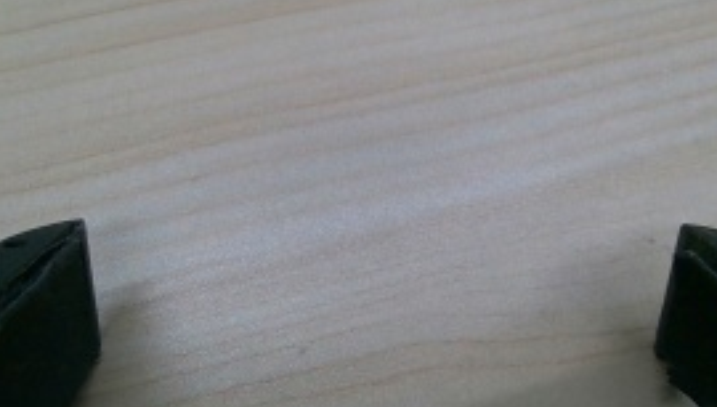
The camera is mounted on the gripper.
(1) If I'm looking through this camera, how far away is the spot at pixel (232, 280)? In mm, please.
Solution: 99
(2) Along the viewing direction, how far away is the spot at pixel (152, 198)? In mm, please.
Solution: 105
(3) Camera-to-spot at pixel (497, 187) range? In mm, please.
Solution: 110
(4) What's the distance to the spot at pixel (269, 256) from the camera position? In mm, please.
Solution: 102
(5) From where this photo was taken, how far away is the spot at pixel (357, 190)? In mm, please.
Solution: 108
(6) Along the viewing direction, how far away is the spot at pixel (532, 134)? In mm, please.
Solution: 115
